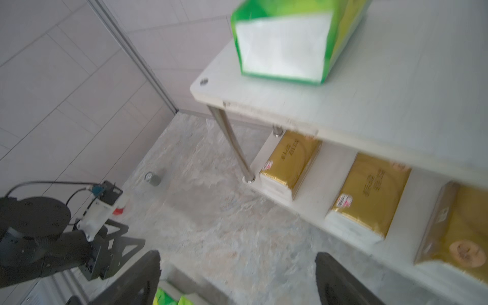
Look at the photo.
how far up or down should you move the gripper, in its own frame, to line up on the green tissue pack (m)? Up by 0.112 meters
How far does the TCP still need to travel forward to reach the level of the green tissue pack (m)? 0.115 meters
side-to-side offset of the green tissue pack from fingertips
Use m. Right by 0.047 meters
